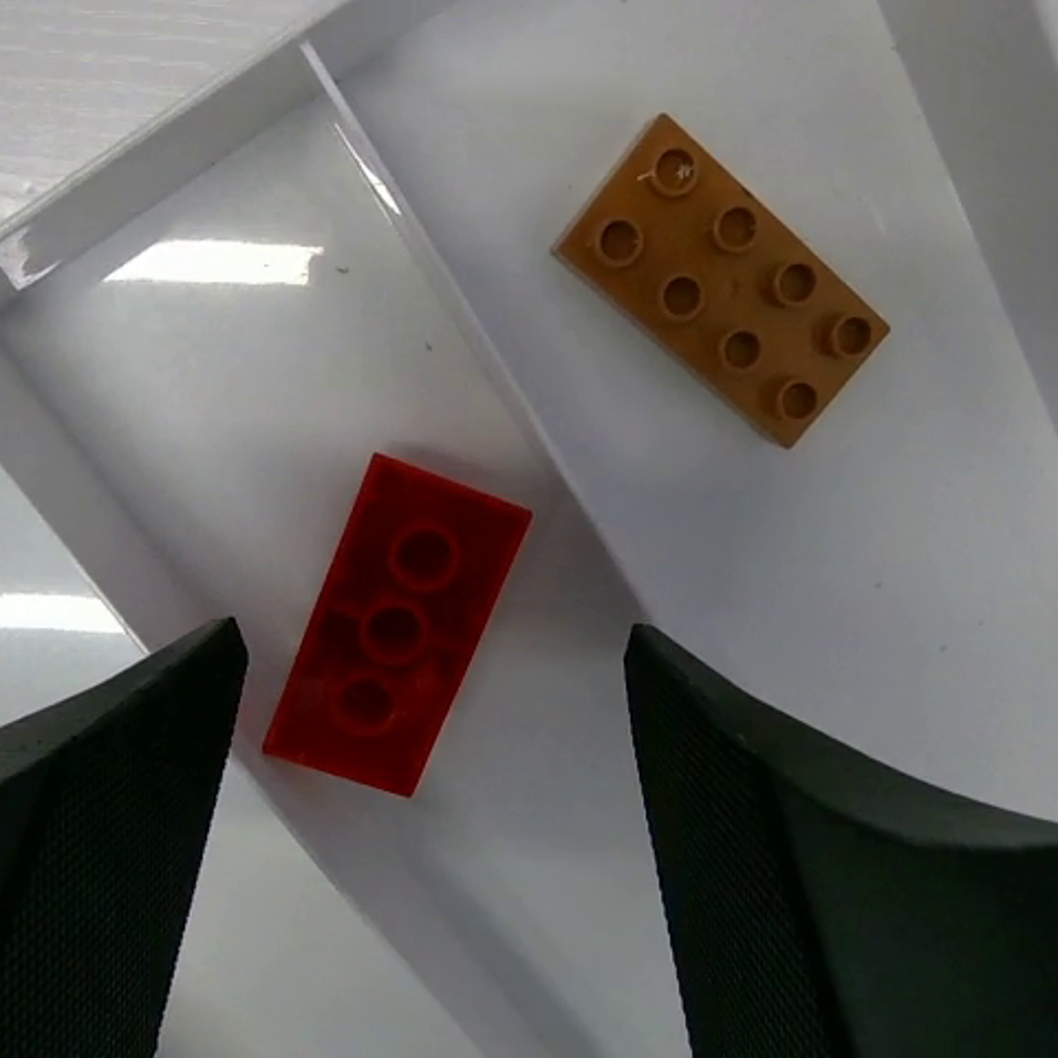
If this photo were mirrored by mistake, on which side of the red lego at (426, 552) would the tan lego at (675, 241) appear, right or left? left
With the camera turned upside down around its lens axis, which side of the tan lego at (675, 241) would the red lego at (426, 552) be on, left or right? right
